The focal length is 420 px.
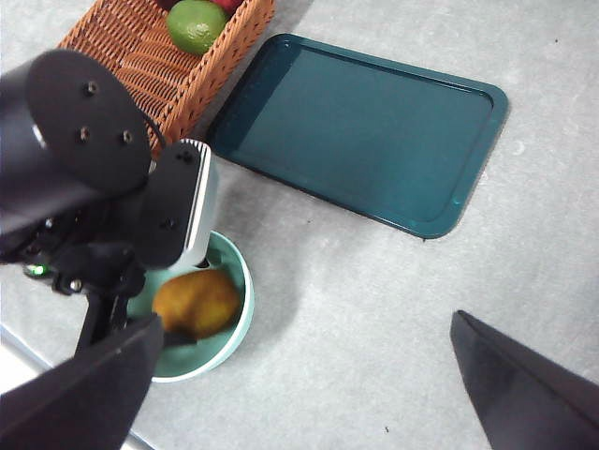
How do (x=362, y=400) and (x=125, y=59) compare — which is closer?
(x=362, y=400)

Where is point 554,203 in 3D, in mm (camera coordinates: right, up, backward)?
(203, 16, -348)

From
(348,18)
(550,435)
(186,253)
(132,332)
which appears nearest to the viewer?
(550,435)

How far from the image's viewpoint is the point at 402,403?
31.6cm

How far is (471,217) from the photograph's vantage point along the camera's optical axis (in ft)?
1.175

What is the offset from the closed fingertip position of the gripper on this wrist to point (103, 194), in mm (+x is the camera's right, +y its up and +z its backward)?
(-84, 42, -51)

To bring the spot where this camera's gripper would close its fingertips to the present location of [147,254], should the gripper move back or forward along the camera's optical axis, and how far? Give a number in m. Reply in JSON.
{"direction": "forward", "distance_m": 0.085}

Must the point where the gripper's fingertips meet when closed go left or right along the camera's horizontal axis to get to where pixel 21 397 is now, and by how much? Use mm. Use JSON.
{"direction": "left", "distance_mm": 54}

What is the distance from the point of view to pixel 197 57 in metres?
0.485

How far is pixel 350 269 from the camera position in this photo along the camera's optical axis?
14.32 inches

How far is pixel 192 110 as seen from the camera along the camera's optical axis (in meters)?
0.431

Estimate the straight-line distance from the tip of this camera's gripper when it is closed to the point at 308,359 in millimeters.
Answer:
233

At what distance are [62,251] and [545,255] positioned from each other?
0.334 metres

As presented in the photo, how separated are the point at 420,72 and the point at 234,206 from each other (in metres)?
0.226

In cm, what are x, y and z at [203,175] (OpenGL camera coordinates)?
(-5.5, 2.5, -22.3)

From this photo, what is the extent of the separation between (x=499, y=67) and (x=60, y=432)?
0.444 m

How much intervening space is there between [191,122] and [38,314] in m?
0.242

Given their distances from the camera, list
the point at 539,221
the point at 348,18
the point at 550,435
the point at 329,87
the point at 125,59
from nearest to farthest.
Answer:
the point at 550,435, the point at 539,221, the point at 329,87, the point at 348,18, the point at 125,59

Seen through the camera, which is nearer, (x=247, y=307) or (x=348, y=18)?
(x=247, y=307)

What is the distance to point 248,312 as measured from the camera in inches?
12.88

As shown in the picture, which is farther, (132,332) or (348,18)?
(348,18)

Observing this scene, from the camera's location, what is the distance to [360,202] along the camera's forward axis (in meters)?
0.380

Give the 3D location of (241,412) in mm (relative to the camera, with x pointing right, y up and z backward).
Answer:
(-53, -151, -338)

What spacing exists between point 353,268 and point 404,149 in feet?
0.403

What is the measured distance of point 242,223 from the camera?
1.325 feet

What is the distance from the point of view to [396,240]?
0.365 meters

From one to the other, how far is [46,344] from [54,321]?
0.072 ft
